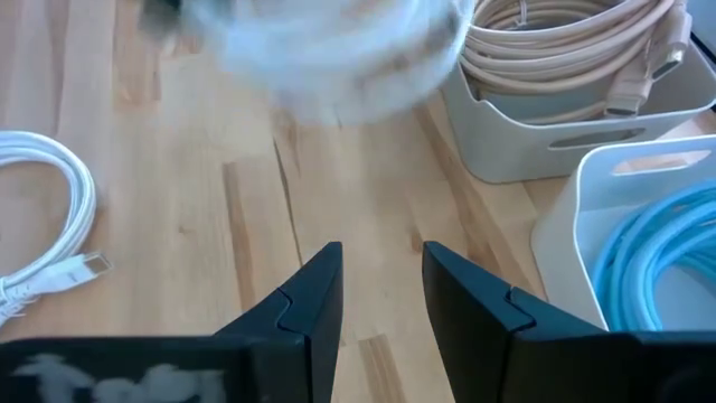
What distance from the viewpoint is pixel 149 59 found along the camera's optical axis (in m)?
0.343

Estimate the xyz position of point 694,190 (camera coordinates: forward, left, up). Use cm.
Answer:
(21.3, -20.1, 0.6)

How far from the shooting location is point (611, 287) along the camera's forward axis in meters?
0.211

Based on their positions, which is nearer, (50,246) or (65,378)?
(65,378)

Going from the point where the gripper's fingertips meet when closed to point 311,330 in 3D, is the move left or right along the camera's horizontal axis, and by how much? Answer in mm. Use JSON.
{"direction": "left", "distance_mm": 18}

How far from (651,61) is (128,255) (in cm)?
35.3

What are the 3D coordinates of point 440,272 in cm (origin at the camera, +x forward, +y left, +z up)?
(9.5, -2.2, -1.9)

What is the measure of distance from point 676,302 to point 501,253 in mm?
108

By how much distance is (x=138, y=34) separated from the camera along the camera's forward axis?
358mm

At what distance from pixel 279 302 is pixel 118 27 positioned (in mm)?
416

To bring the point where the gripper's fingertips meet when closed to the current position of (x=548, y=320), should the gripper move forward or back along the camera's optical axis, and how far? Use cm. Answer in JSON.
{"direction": "back", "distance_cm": 4.5}

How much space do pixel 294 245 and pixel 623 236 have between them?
216 millimetres

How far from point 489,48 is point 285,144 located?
16.8cm

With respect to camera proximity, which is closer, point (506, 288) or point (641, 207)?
point (506, 288)

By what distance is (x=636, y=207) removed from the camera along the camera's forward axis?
25.4cm

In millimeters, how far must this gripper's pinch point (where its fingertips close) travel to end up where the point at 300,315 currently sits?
49

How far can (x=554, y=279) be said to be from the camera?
227 millimetres

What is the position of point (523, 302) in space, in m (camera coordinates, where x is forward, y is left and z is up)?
(0.071, -0.033, -0.020)

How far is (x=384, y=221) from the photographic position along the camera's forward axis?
0.888ft

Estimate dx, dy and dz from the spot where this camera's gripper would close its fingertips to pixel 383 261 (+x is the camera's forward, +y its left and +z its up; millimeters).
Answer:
(149, -9, -24)

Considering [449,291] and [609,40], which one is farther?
[609,40]

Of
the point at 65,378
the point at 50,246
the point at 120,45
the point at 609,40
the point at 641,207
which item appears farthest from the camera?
the point at 120,45

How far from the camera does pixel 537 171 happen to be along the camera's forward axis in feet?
0.857

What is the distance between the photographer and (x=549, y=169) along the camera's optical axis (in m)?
0.259

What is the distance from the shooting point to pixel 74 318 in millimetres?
246

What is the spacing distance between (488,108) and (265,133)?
0.178 metres

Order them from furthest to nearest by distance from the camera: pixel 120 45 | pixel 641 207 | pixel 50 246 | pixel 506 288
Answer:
pixel 120 45 > pixel 50 246 > pixel 641 207 > pixel 506 288
